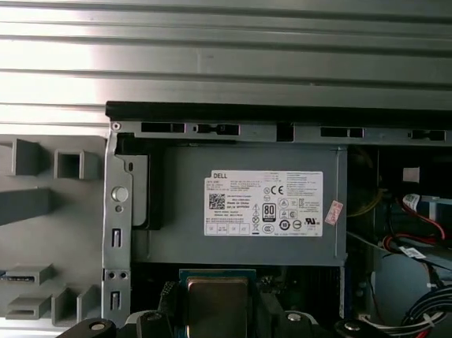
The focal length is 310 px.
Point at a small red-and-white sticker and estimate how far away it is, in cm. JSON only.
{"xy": [333, 213], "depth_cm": 20.5}
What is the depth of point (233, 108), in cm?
19.2
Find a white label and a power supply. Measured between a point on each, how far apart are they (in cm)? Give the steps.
White label: pixel (264, 203), depth: about 20.4 cm
Power supply: pixel (247, 214), depth: about 20.4 cm
Offset across the image: about 1.3 cm
Depth offset = 20.4 - 20.4 = 0.0 cm
Total distance = sqrt(offset across the image^2 + depth offset^2) = sqrt(1.3^2 + 0.0^2) = 1.3 cm
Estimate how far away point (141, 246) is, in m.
0.202
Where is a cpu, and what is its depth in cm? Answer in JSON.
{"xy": [218, 310], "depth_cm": 15.0}
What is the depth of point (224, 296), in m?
0.149
